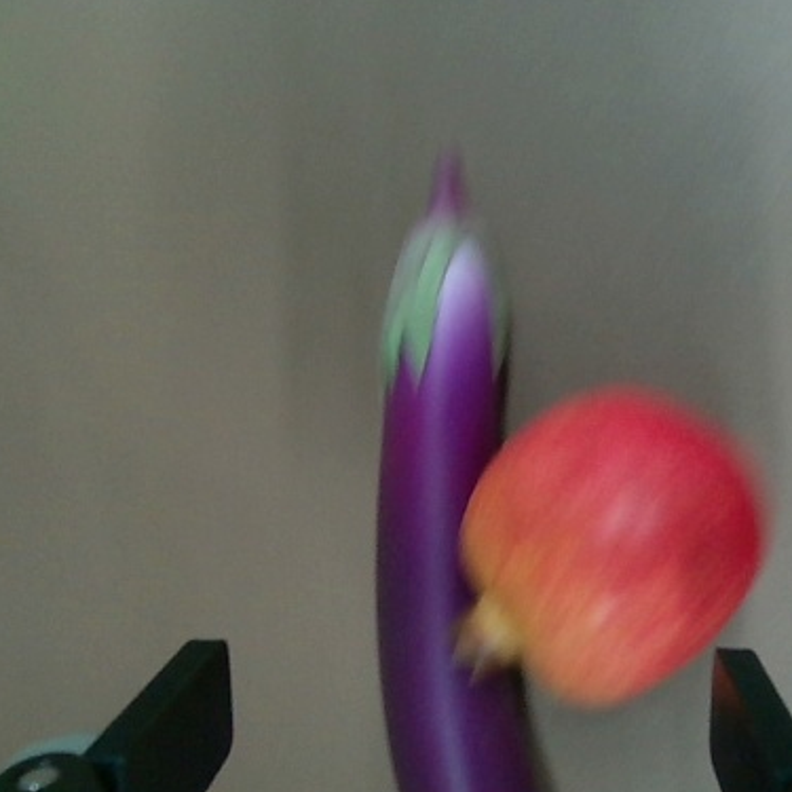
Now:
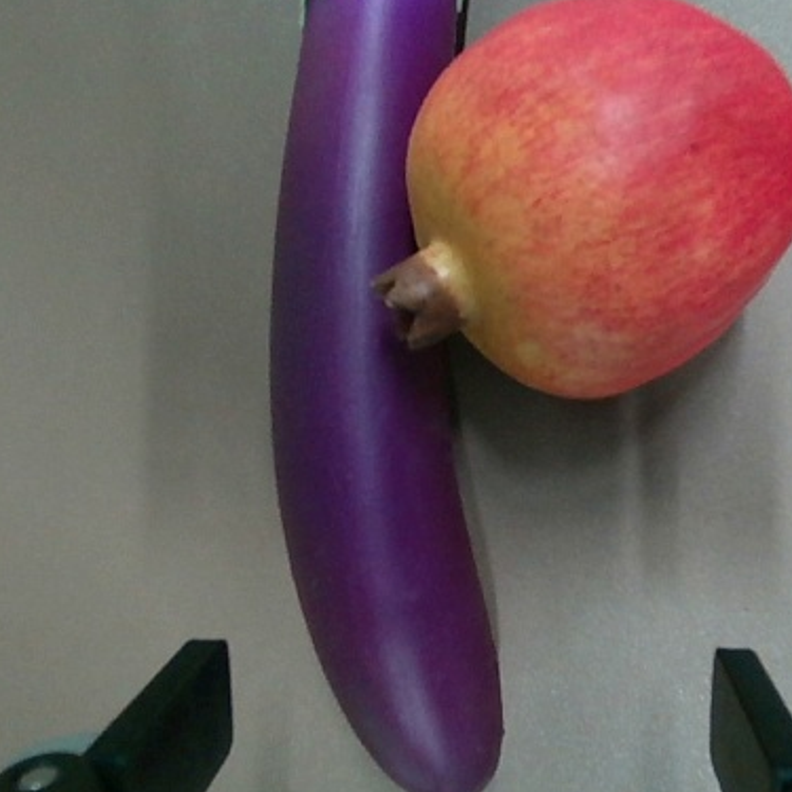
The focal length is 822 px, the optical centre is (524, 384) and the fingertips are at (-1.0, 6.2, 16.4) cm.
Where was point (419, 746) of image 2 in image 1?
out of view
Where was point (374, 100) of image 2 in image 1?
[438, 473]
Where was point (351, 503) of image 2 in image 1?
[441, 775]
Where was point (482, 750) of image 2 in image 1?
out of view
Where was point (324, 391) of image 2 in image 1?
[417, 698]
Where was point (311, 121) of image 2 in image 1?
[395, 488]
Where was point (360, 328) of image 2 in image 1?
[439, 653]
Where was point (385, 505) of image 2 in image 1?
[466, 775]
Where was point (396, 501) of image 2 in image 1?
[473, 769]
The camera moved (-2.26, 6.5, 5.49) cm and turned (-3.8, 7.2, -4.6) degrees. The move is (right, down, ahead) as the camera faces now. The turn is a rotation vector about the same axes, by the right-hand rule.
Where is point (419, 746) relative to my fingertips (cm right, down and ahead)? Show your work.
Same point in image 1: out of view, so can't triangulate
Estimated depth ≈ 17.3 cm
Right of the camera = (x − centre x) × depth ÷ focal length = (419 − 524) × 17.3 ÷ 822 = -2.2 cm
Down from the camera = (y − centre y) × depth ÷ focal length = (746 − 384) × 17.3 ÷ 822 = 7.6 cm
From the fingertips = (right, down, depth) − fingertips = (-2.2, 7.6, 17.3) − (-1.0, 6.2, 16.4) = (-1.2, 1.4, 0.9) cm
Between the fingers? maybe
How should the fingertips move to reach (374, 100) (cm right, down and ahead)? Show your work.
Same point in image 1: (438, 473)
Lens distortion: small
Corrected for the turn = (438, 473) rotated by (3.8, -7.2, 4.6) degrees = (328, 408)
Disparity in y = 408 − 100 = 308 px
Pixels from centre = 408 − 384 = 24 px
Depth = (focal length × move down − pixels from centre × move ahead) ÷ disparity = (822 × 6.5 − 24 × 5.49) ÷ 308 = (5343 − 131.76) ÷ 308 = 5211.24 ÷ 308 = 16.9 cm
Right of the camera = (x − centre x) × depth ÷ focal length = (374 − 524) × 16.9 ÷ 822 = -3.1 cm
Down from the camera = (y − centre y) × depth ÷ focal length = (100 − 384) × 16.9 ÷ 822 = -5.8 cm
From the fingertips = (right, down, depth) − fingertips = (-3.1, -5.8, 16.9) − (-1.0, 6.2, 16.4) = (-2.1, -12.0, 0.5) cm
Between the fingers? no
